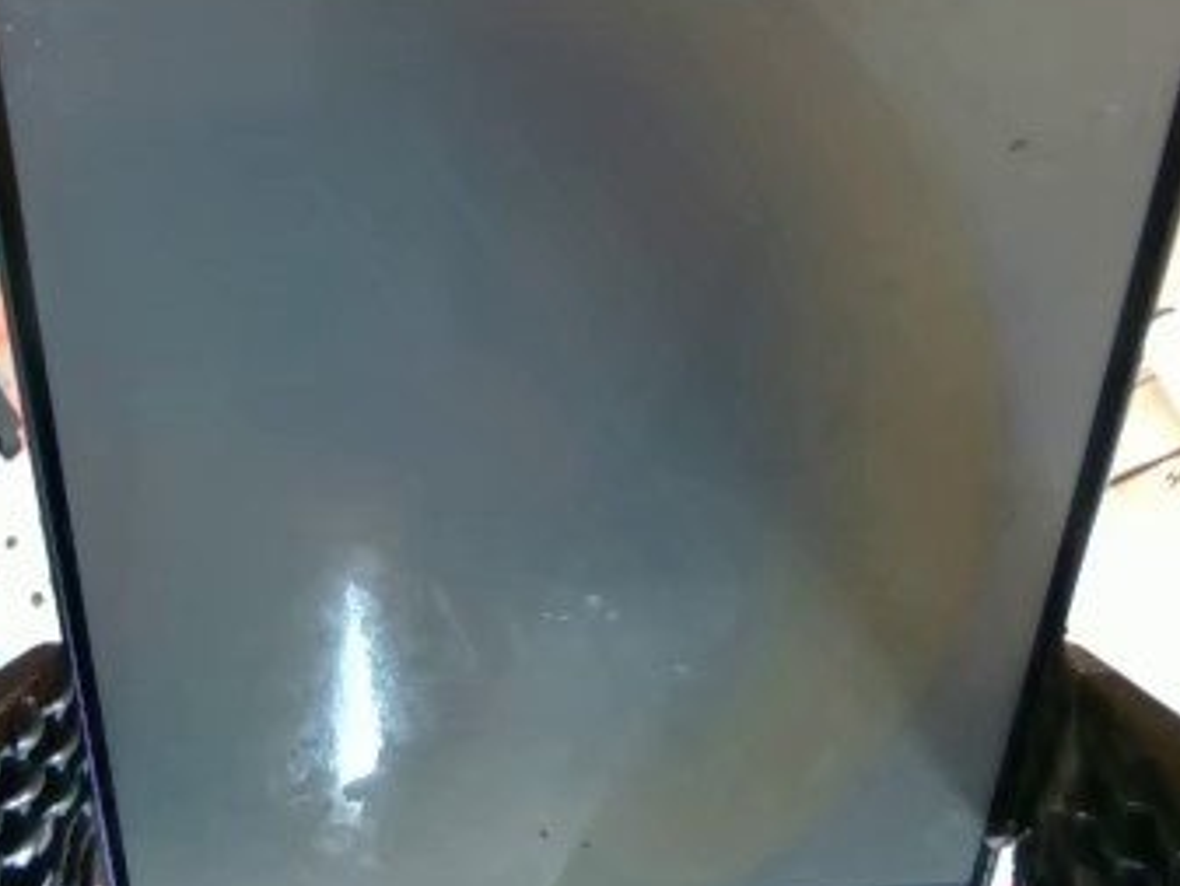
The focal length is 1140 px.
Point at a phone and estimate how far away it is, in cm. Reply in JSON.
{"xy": [600, 22], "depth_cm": 7.0}
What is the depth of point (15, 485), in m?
0.458
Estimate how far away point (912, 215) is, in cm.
7.4
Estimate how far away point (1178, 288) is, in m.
0.891
